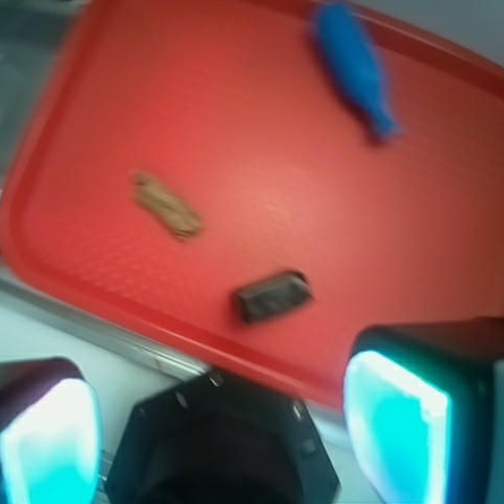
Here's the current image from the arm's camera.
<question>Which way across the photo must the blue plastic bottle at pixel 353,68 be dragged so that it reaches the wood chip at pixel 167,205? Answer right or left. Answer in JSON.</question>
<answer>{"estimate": "left"}</answer>
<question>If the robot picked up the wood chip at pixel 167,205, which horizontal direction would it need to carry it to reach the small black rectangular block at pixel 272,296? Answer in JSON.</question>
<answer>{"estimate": "right"}</answer>
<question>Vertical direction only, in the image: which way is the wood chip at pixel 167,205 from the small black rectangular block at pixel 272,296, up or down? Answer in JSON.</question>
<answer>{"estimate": "up"}</answer>
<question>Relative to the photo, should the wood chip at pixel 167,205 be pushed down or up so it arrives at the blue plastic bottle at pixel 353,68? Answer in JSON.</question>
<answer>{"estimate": "up"}</answer>
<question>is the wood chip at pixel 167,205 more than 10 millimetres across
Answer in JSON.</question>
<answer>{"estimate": true}</answer>
